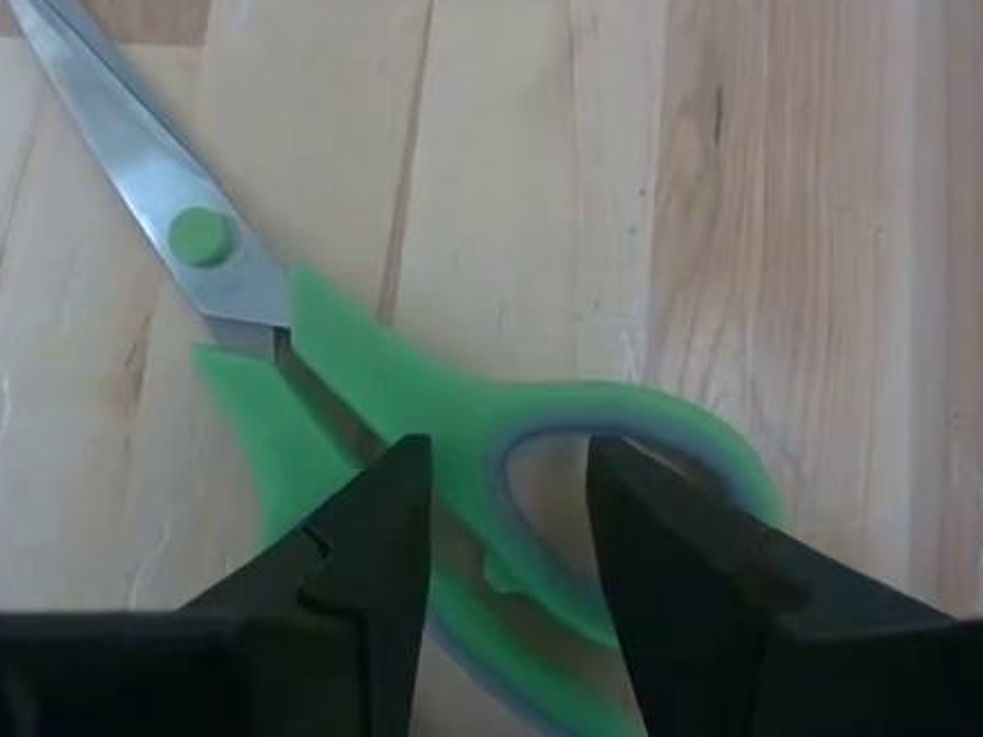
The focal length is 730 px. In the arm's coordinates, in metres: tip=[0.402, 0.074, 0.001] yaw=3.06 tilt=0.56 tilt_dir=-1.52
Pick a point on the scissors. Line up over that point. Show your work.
Scissors: at (394, 416)
Spot straight below the gripper: (510, 463)
Offset right in the picture ≈ -0.020 m
Offset up in the picture ≈ 0.007 m
Picture right, in the arm's axes = (cos(yaw), sin(yaw)) = (cos(3.06), sin(3.06)) = (-0.997, 0.082)
Picture up, in the arm's axes = (-sin(yaw), cos(yaw)) = (-0.082, -0.997)
Move = offset right × picture right + offset up × picture up = -0.020 × (-0.997, 0.082) + 0.007 × (-0.082, -0.997) = (0.019, -0.009) m
New position = tip + move = (0.402, 0.074) + (0.019, -0.009) = (0.421, 0.065) m
Length of the move = √(0.019² + (-0.009)²) = 0.021 m
Already lined up (within 0.02 m)? 0.021 ≥ 0.02, so no
